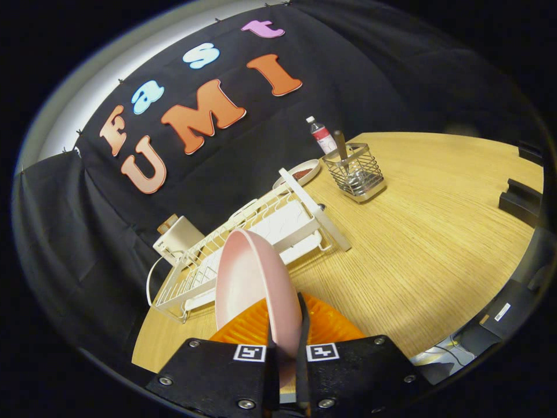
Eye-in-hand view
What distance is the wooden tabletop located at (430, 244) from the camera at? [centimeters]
16.0 centimeters

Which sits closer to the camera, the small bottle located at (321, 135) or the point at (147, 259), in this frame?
the small bottle located at (321, 135)

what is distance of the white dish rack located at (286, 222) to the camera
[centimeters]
42.4 centimeters

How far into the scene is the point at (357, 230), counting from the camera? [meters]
0.275 meters

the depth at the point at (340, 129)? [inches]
29.5 inches

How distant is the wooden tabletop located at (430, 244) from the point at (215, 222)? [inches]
35.3 inches

